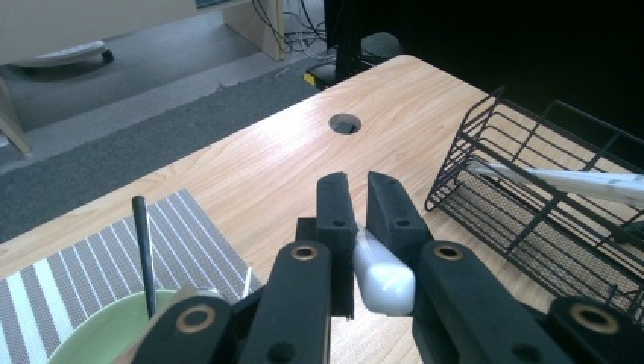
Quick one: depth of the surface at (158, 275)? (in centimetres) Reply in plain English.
Along the camera's viewing axis, the surface at (158, 275) is 32.9 cm out.

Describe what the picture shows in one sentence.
A black gripper holds a white object above a light wooden desk, with a green bowl on a striped placemat to the left and a black wire basket to the right.

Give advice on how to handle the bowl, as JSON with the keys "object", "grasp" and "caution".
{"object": "green bowl", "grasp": "pinch the rim at a clear spot", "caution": "keep it level and avoid knocking the dark stick leaning in it"}

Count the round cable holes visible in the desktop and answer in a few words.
One round hole.

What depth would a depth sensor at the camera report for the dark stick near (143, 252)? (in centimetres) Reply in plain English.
The dark stick near (143, 252) has a depth from the camera of 24.9 cm.

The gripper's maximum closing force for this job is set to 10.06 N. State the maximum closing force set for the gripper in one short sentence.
The maximum closing force is 10.06 N.

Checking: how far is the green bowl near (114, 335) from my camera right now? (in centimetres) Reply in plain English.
The distance between the lens and the green bowl near (114, 335) is 24.7 cm.

